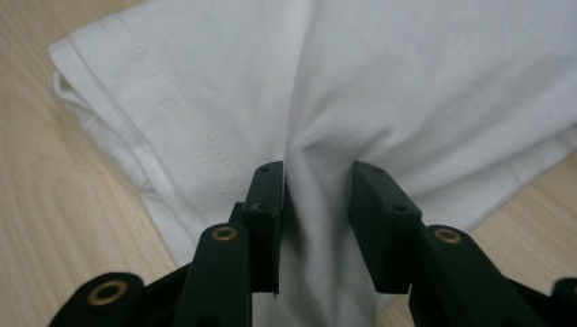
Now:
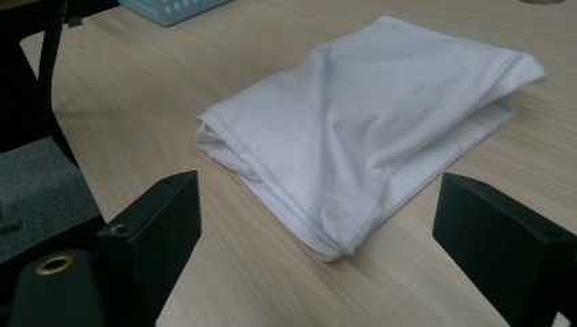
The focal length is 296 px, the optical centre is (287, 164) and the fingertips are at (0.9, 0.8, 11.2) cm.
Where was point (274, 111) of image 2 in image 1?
[204, 65]
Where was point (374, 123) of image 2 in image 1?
[385, 141]
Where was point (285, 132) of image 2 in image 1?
[220, 120]
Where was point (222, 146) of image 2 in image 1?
[101, 122]
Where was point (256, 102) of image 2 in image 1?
[170, 39]
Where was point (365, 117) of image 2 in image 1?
[370, 127]
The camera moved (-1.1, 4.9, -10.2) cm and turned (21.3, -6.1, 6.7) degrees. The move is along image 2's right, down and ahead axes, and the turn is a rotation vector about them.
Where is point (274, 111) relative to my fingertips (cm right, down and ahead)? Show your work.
Match in image 1: (204, 65)
Lens distortion: small
With the camera's turn undone = (204, 65) rotated by (-21.3, 6.1, -6.7) degrees = (236, 187)
Disparity in y = 187 − 111 = 76 px
Pixels from centre = 187 − 164 = 23 px
Depth = (focal length × move down − pixels from centre × move ahead) / disparity = (296 × 4.9 − 23 × (-10.2)) / 76 = (1450.4 − (-234.6)) / 76 = 1685 / 76 = 22.2 cm
Right of the camera = (x − centre x) × depth / focal length = (274 − 287) × 22.2 / 296 = -1.0 cm
Down from the camera = (y − centre y) × depth / focal length = (111 − 164) × 22.2 / 296 = -4.0 cm
From the fingertips = (right, down, depth) − fingertips = (-1.0, -4.0, 22.2) − (0.9, 0.8, 11.2) = (-1.9, -4.8, 11.0) cm
Would the fingertips close on that exact spot? no
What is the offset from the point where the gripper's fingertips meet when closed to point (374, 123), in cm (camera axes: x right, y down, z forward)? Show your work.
Match in image 1: (385, 141)
Lens distortion: small
With the camera's turn undone = (385, 141) rotated by (-21.3, 6.1, -6.7) degrees = (429, 240)
Disparity in y = 240 − 123 = 117 px
Pixels from centre = 240 − 164 = 76 px
Depth = (focal length × move down − pixels from centre × move ahead) / disparity = (296 × 4.9 − 76 × (-10.2)) / 117 = (1450.4 − (-775.2)) / 117 = 2225.6 / 117 = 19.0 cm
Right of the camera = (x − centre x) × depth / focal length = (374 − 287) × 19.0 / 296 = 5.6 cm
Down from the camera = (y − centre y) × depth / focal length = (123 − 164) × 19.0 / 296 = -2.6 cm
From the fingertips = (right, down, depth) − fingertips = (5.6, -2.6, 19.0) − (0.9, 0.8, 11.2) = (4.7, -3.4, 7.8) cm
Would the fingertips close on that exact spot? no
